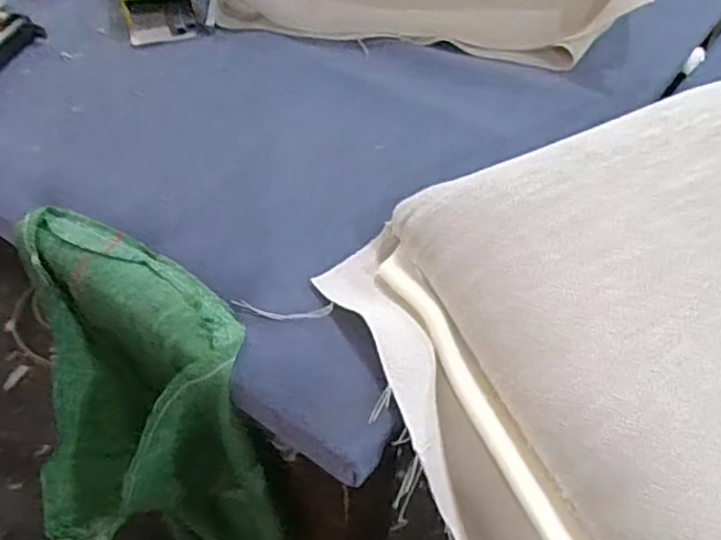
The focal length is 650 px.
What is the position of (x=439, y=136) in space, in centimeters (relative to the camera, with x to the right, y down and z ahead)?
(7.0, -12.0, 59.8)

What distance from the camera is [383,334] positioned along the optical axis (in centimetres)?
43.9

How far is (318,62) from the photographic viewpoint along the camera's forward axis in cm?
67.2

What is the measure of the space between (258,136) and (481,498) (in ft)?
1.169

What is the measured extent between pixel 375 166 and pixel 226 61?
223mm

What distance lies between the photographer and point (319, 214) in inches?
21.08

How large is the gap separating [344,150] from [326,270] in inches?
5.53

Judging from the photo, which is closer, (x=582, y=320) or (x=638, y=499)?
(x=638, y=499)

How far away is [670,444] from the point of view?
1.229 feet

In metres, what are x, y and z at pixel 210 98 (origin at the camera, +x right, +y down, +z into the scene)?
(-0.146, -0.165, 0.626)

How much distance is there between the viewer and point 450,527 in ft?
1.373

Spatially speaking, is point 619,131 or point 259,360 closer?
point 259,360

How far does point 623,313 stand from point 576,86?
29.7cm

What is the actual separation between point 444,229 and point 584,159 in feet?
0.387

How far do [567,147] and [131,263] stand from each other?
34.4 cm

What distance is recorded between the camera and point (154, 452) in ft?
1.711

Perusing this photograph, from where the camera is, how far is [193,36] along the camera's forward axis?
2.353ft

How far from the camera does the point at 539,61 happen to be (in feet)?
2.167

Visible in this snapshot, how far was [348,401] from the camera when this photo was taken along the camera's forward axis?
1.377ft

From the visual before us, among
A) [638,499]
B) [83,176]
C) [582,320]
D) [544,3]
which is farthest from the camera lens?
[544,3]

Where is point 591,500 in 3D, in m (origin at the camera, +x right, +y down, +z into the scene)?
(0.130, 0.131, 0.375)

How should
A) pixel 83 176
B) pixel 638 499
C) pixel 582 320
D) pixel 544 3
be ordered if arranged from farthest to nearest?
pixel 544 3 → pixel 83 176 → pixel 582 320 → pixel 638 499

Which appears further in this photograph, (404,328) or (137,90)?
(137,90)
